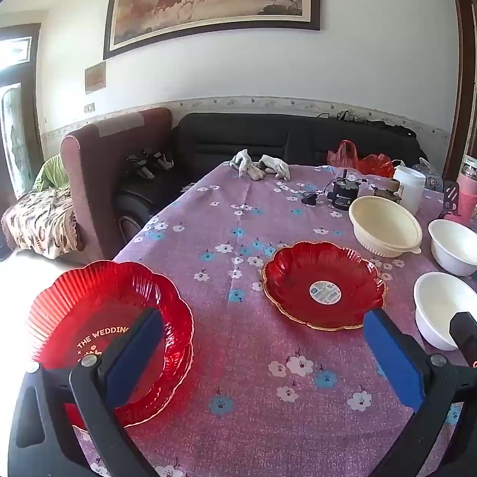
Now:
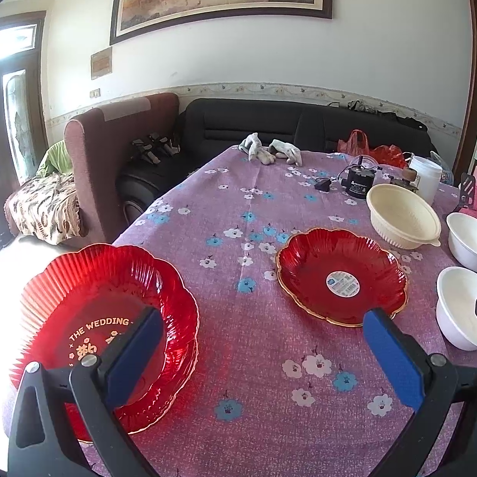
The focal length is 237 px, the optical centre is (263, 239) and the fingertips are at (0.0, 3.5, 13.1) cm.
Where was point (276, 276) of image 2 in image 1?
[262, 286]
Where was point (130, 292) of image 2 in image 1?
[132, 303]
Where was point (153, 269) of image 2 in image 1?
[152, 282]
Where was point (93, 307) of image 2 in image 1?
[98, 318]
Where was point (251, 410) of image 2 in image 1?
[240, 405]
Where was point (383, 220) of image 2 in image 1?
[364, 232]
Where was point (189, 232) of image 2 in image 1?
[183, 248]
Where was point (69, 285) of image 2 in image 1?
[75, 298]
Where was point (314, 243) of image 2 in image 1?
[298, 255]
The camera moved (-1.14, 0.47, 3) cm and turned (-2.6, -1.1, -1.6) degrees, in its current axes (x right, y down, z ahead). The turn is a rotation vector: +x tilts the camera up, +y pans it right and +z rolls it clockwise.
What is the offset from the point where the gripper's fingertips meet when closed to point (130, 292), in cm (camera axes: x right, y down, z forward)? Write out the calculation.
In image 1: (132, 303)
Lens distortion: too large to triangulate
Estimated depth ≈ 22.6 cm
Right of the camera ≈ -14.7 cm
Down from the camera ≈ 5.8 cm
From the fingertips = (right, down, depth) − fingertips = (-14.7, 5.8, 22.6) − (0.0, 3.5, 13.1) = (-14.7, 2.3, 9.5) cm
Between the fingers? no
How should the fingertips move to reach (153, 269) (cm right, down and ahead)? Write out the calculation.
In image 1: (152, 282)
Lens distortion: too large to triangulate
Estimated depth ≈ 22.4 cm
Right of the camera ≈ -11.4 cm
Down from the camera ≈ 3.1 cm
From the fingertips = (right, down, depth) − fingertips = (-11.4, 3.1, 22.4) − (0.0, 3.5, 13.1) = (-11.4, -0.4, 9.3) cm
Between the fingers? no
